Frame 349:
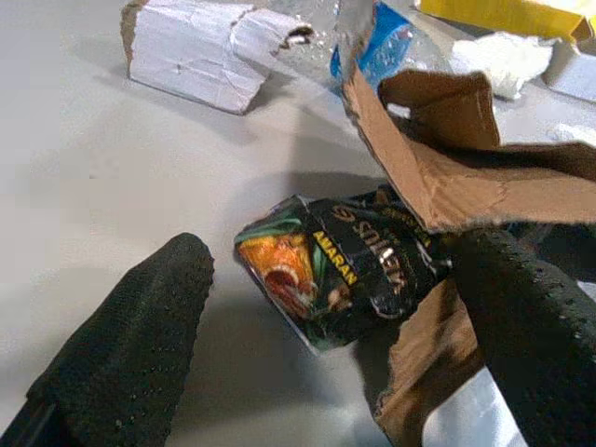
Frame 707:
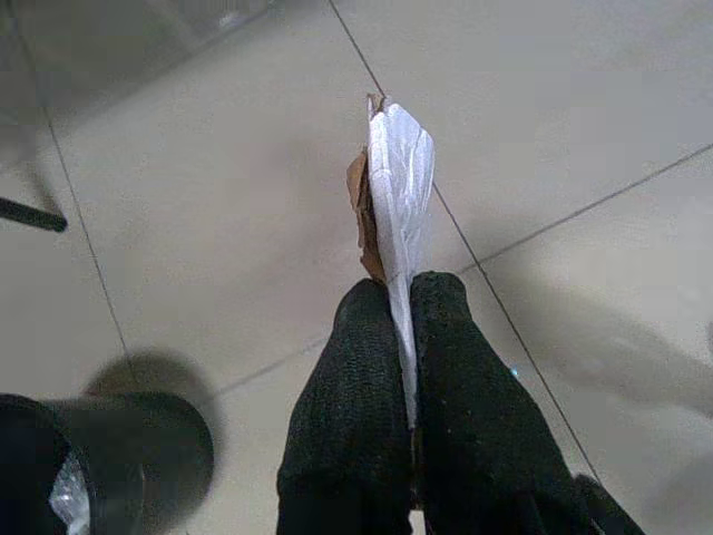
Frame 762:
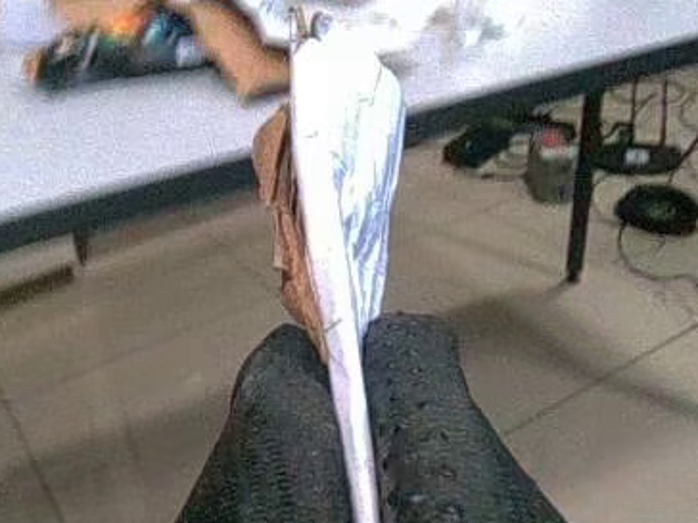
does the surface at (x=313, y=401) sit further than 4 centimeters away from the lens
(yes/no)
yes
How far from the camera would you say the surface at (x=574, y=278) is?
Estimated at 149.1 centimeters.
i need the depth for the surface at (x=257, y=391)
Looks like 7.7 centimeters.
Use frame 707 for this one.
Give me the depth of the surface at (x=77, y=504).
Approximately 60.8 centimeters.
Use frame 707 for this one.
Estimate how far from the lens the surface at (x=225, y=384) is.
The surface at (x=225, y=384) sits about 68.4 centimeters away.
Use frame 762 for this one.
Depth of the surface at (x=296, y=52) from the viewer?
Depth: 10.6 centimeters.
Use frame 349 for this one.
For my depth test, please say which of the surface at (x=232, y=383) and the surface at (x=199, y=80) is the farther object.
I'd go with the surface at (x=199, y=80).
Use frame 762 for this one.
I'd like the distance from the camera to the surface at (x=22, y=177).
Close to 35.9 centimeters.
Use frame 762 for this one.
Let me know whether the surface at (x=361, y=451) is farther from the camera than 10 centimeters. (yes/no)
no
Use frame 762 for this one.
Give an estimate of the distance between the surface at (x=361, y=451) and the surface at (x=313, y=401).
roughly 0.8 centimeters
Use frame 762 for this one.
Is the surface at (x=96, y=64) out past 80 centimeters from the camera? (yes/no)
no
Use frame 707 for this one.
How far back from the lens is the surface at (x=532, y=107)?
About 65.1 centimeters from the camera.
